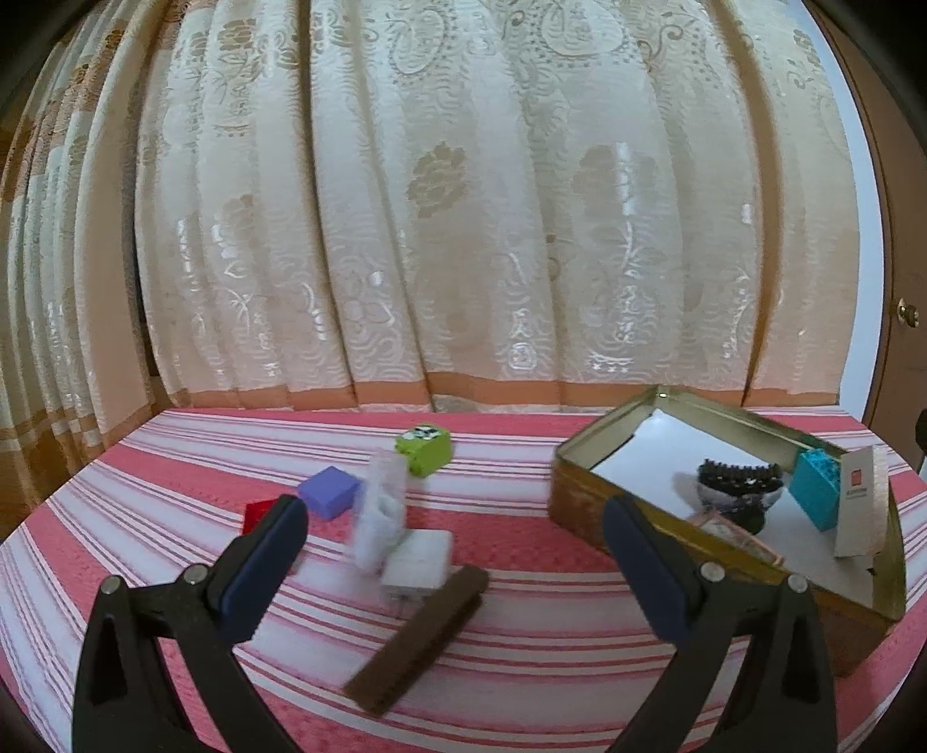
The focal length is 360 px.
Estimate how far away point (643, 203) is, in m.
0.29
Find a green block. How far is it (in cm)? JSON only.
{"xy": [424, 449], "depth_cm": 29.9}
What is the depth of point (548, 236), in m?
0.35
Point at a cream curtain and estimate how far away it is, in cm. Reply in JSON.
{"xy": [464, 232], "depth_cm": 34.1}
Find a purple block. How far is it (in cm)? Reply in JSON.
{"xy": [331, 491], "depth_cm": 25.9}
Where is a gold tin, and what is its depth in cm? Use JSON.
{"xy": [586, 499], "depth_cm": 21.0}
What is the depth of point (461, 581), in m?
0.17
